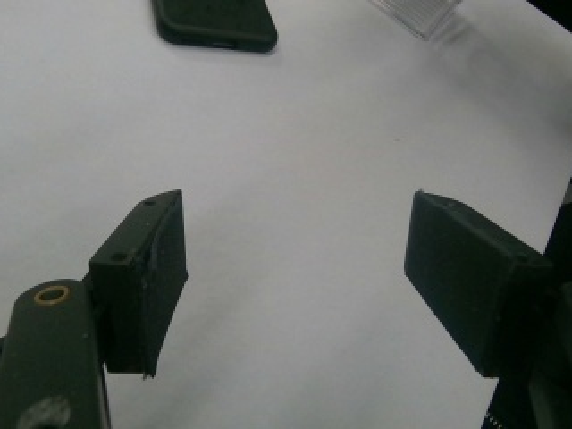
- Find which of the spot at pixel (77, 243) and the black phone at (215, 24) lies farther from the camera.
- The black phone at (215, 24) is deeper.
